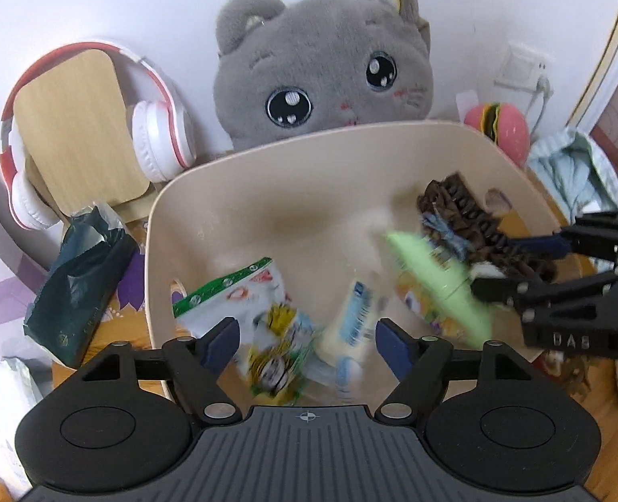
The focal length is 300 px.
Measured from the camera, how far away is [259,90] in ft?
0.848

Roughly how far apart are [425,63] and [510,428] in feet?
1.179

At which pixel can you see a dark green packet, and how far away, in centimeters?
[77, 279], 22.8 centimeters

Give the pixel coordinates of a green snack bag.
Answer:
(442, 287)

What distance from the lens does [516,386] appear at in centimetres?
6.0

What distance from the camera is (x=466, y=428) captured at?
5.0 cm

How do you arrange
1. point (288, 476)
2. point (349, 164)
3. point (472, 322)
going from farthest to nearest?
1. point (349, 164)
2. point (472, 322)
3. point (288, 476)

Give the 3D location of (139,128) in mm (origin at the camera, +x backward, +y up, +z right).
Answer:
(-234, 118, -161)

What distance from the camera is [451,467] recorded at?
40 mm

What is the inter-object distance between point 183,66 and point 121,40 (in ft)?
0.252

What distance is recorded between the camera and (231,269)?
0.276 meters

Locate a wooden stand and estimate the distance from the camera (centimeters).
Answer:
(77, 126), 21.8 centimeters

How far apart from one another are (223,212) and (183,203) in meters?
0.039

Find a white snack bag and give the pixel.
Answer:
[245,295]

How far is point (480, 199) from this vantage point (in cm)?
27.6

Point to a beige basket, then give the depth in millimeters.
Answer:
(269, 182), 247 millimeters

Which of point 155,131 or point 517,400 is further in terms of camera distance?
point 155,131

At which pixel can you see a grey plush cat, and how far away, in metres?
(326, 70), 0.253 metres

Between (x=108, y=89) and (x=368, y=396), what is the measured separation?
0.376m

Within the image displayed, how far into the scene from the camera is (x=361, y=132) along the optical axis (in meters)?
0.236

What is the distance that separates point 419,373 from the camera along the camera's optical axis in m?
0.075

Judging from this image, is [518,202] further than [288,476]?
Yes

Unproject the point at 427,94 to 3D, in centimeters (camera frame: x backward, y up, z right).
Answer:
(-30.9, 19.3, 14.4)
